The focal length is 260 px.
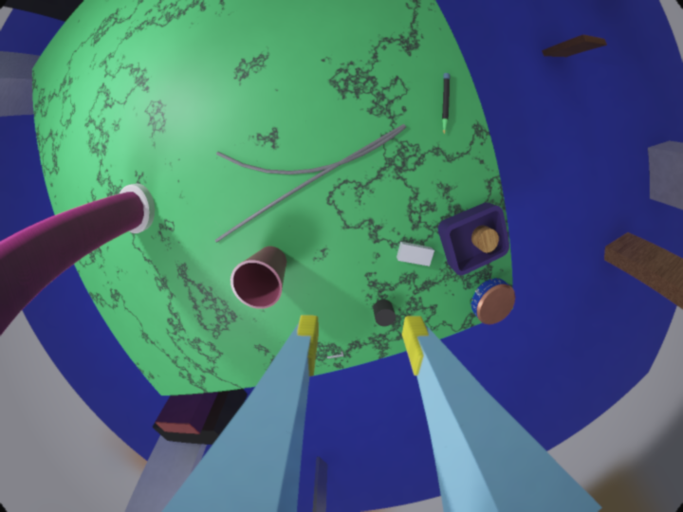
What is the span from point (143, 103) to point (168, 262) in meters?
0.30

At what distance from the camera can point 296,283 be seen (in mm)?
428

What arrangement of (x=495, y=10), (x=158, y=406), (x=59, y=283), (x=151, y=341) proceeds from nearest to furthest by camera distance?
(x=151, y=341) < (x=495, y=10) < (x=59, y=283) < (x=158, y=406)

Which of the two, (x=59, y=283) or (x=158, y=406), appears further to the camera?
(x=158, y=406)

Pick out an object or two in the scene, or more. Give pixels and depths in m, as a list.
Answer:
- can (492, 301): 0.403 m
- tray (464, 237): 0.396 m
- block (415, 253): 0.395 m
- cup (259, 278): 0.397 m
- pen (446, 100): 0.315 m
- cylinder (384, 313): 0.411 m

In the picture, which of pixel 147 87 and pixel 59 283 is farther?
pixel 59 283

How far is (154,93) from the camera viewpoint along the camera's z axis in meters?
0.31

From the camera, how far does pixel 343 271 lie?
1.379 ft

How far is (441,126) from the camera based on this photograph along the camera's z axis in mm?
338

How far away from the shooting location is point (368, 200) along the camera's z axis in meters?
0.38

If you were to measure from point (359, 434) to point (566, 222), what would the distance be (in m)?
2.13

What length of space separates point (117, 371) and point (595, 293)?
4132 mm

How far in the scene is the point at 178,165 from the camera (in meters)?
0.35

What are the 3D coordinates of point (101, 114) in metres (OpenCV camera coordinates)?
(-0.472, -0.280, 0.306)

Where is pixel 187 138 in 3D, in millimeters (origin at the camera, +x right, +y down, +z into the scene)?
(-247, -188, 340)

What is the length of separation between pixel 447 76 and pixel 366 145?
168mm

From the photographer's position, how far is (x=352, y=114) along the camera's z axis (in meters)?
0.34

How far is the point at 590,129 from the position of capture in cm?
93.4
